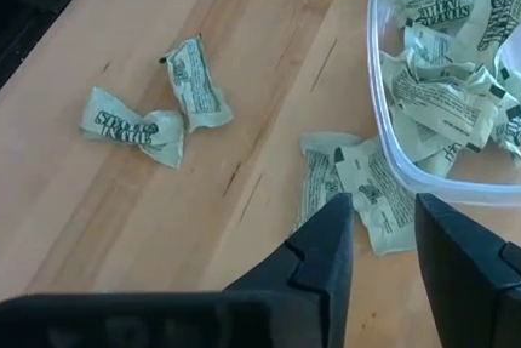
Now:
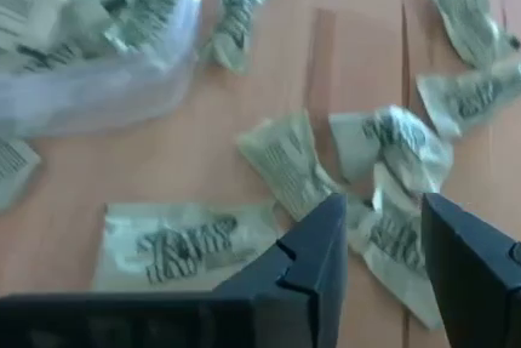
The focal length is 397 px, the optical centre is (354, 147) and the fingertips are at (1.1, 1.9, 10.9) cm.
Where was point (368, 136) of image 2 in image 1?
out of view
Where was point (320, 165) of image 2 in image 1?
out of view
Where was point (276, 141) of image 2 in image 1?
out of view
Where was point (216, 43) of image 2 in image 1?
out of view
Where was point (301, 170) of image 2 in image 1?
out of view
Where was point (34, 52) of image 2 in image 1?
[475, 148]
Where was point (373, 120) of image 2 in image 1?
out of view
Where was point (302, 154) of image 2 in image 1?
out of view
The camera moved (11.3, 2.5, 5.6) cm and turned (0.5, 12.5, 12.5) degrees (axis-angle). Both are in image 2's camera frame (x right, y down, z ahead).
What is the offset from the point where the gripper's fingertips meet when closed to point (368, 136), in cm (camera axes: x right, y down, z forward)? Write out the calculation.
Match in image 1: out of view, so can't triangulate
Estimated depth ≈ 15.8 cm
Right of the camera = (x - centre x) × depth / focal length = (368 - 354) × 15.8 / 397 = 0.6 cm
Down from the camera = (y - centre y) × depth / focal length = (136 - 147) × 15.8 / 397 = -0.4 cm
From the fingertips = (right, down, depth) - fingertips = (0.6, -0.4, 15.8) - (1.1, 1.9, 10.9) = (-0.5, -2.3, 4.9) cm
Would closing now pinch that exact spot? no
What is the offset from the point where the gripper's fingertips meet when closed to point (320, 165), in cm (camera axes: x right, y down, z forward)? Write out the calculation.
Match in image 1: out of view, so can't triangulate
Estimated depth ≈ 15.3 cm
Right of the camera = (x - centre x) × depth / focal length = (320 - 354) × 15.3 / 397 = -1.3 cm
Down from the camera = (y - centre y) × depth / focal length = (165 - 147) × 15.3 / 397 = 0.7 cm
From the fingertips = (right, down, depth) - fingertips = (-1.3, 0.7, 15.3) - (1.1, 1.9, 10.9) = (-2.4, -1.2, 4.4) cm
Would closing now pinch that exact spot? no
